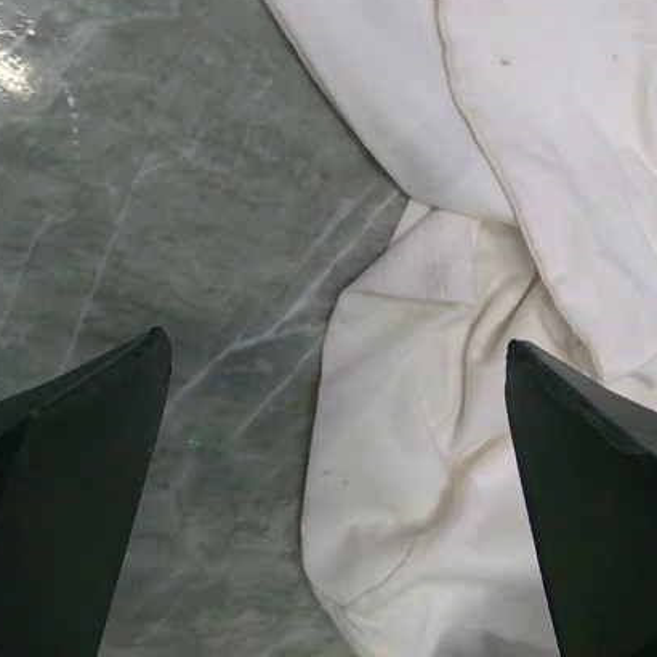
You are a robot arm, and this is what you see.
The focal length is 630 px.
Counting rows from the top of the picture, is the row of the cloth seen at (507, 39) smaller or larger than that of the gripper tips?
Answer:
smaller
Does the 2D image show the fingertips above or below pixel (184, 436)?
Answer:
above
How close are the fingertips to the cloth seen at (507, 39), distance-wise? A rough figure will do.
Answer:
about 21 cm
